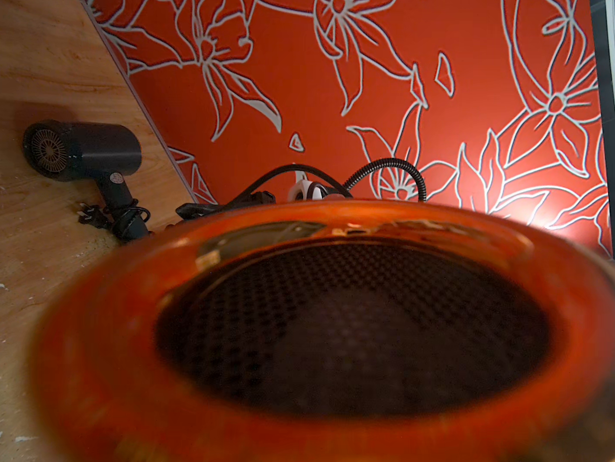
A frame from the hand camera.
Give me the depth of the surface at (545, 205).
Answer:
About 25.5 inches
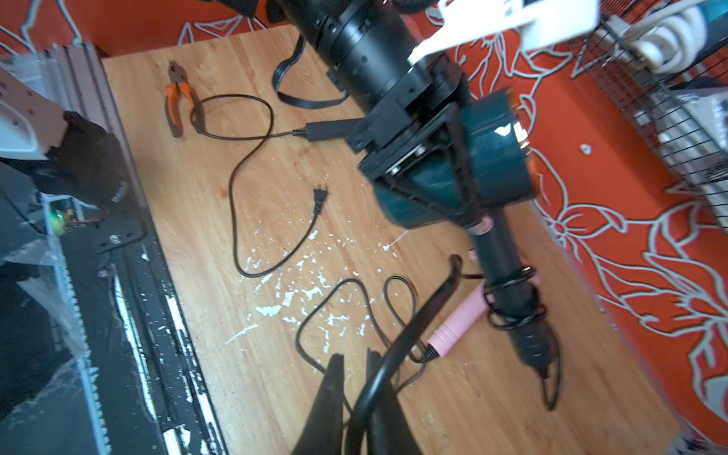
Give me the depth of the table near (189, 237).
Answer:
About 16.9 inches
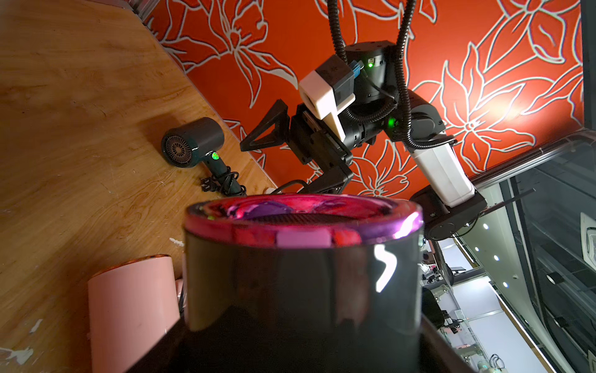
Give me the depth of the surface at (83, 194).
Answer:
About 10.5 inches
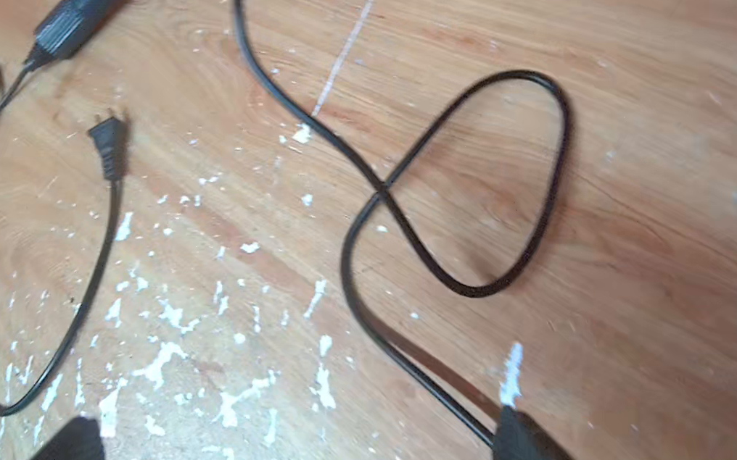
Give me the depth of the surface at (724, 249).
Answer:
About 9.5 inches
